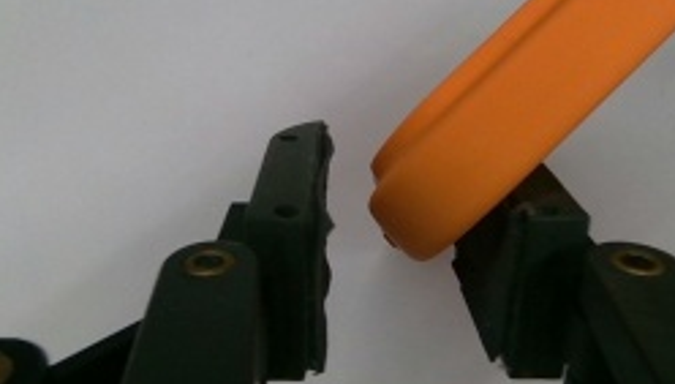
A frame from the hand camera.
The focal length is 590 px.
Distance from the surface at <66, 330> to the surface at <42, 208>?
1.9 in
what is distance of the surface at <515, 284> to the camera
3.2 in
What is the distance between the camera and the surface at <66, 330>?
8.4 in
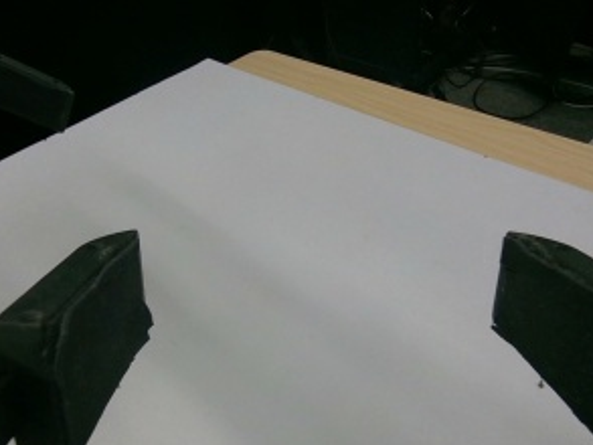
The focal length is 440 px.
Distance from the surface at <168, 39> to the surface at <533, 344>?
54.8 in
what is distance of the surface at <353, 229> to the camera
13.7 in
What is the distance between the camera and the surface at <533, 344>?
3.3 in
